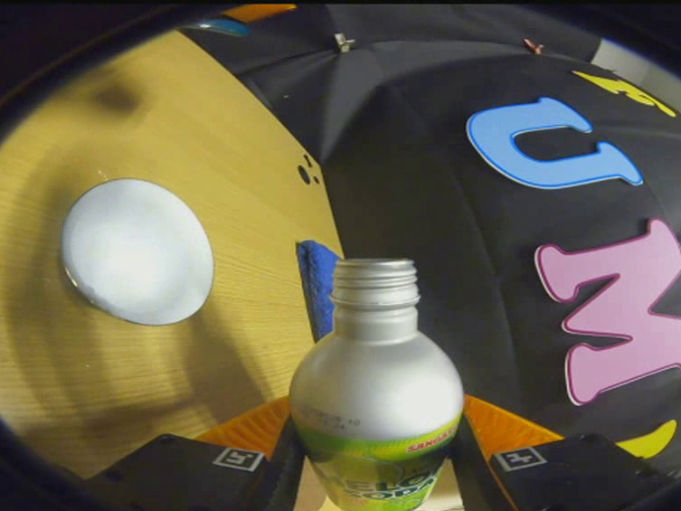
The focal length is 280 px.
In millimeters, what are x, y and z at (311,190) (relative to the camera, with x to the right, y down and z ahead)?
(-60, -149, 529)

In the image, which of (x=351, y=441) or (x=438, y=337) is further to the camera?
(x=438, y=337)

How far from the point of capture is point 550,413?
0.29 meters

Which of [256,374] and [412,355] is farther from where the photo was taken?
[256,374]

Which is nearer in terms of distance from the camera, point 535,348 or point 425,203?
point 535,348

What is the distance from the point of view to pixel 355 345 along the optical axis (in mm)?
91

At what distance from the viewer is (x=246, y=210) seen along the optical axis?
0.28 m

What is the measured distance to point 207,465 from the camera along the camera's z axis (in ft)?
0.17

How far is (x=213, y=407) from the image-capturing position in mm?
136

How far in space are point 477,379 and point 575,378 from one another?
0.641 ft

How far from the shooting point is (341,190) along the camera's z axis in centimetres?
60.7

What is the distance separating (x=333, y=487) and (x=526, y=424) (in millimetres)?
98

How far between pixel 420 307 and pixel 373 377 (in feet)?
1.34

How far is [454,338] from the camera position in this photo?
1.376 feet

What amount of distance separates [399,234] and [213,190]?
0.36 meters

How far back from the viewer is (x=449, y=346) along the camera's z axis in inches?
16.57

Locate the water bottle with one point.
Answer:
(376, 389)

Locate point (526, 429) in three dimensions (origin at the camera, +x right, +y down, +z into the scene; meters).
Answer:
(0.073, 0.075, 0.066)
